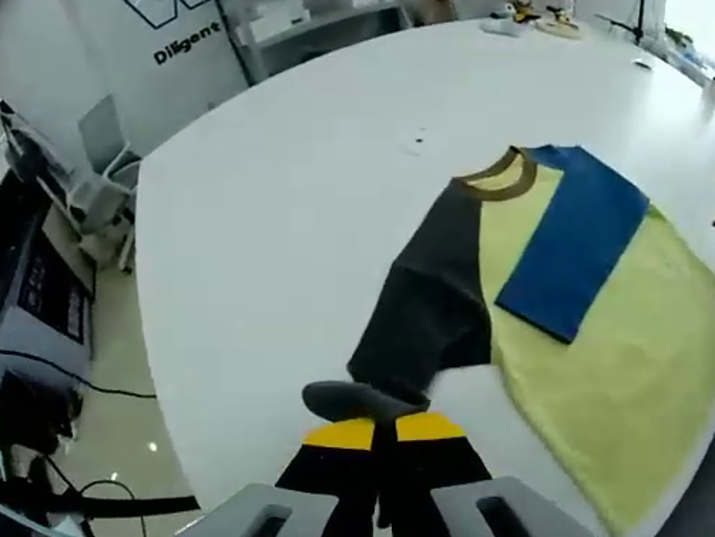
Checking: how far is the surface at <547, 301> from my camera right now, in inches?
6.0 inches.
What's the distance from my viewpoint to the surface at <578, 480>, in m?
0.092 metres.
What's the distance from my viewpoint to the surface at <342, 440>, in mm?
82 millimetres.
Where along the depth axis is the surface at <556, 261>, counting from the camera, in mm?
165 millimetres.
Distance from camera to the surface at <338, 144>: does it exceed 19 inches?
No.
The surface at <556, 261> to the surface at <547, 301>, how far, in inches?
1.2 inches.
